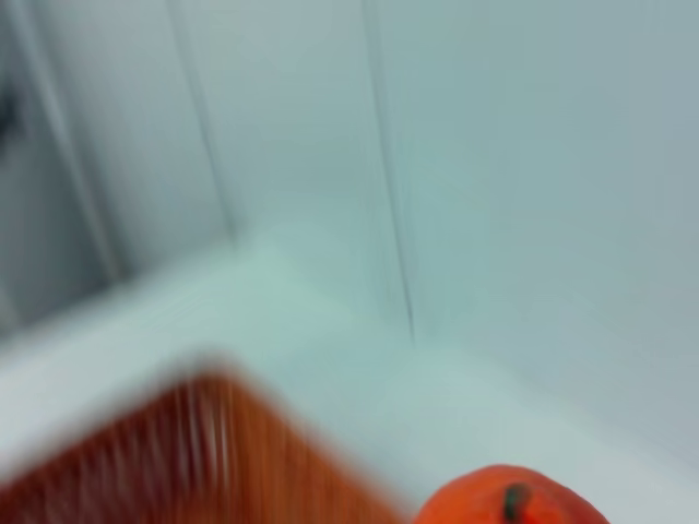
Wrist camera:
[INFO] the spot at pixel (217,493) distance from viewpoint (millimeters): 478
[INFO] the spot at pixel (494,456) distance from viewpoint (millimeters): 459
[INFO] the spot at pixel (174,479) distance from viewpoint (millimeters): 469
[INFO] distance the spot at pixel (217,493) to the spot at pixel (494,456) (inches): 8
